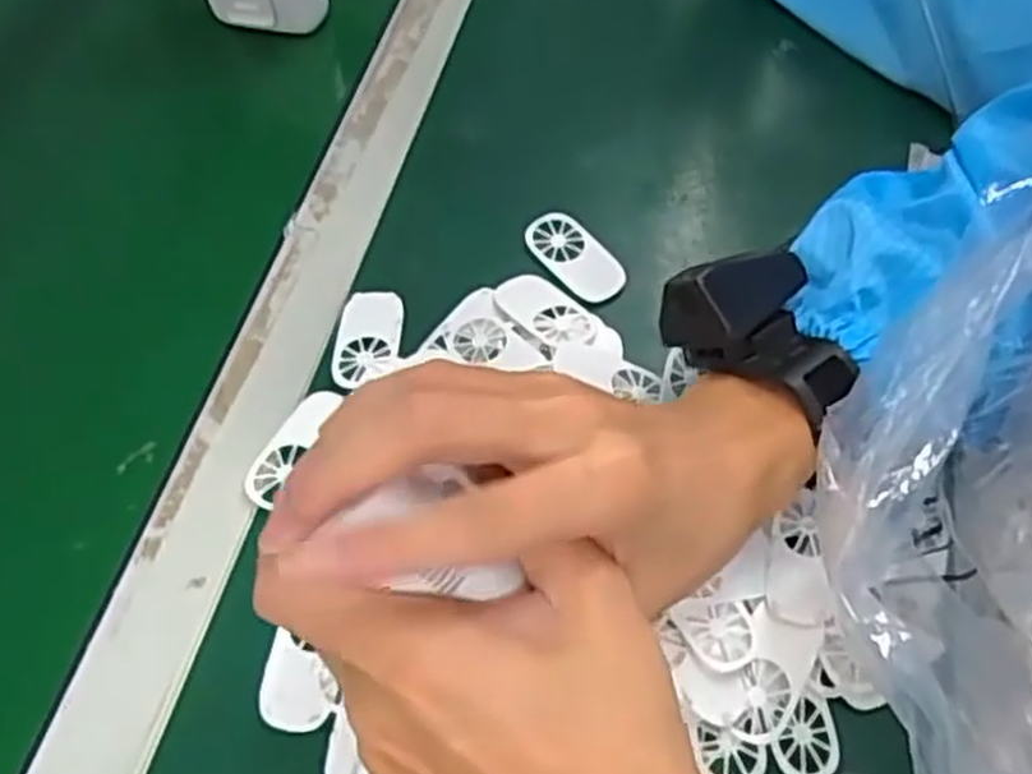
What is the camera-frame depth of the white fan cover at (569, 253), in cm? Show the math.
Opposite edges: (534, 219), (616, 297)
Real size parallel to the image plane ≈ 5.7 cm
Size in the image = √((616 − 534)² + (297 − 219)²) = 113 px
Focal length ≈ 950 px
Distance from the camera = focal length × real size / size in the image = 950 × 5.7 / 113 = 47.9 cm
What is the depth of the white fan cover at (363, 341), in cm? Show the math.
Opposite edges: (365, 292), (352, 391)
Real size parallel to the image plane ≈ 4.6 cm
Size in the image = √((365 − 352)² + (391 − 292)²) = 100 px
Distance from the camera = focal length × real size / size in the image = 950 × 4.6 / 100 = 43.7 cm
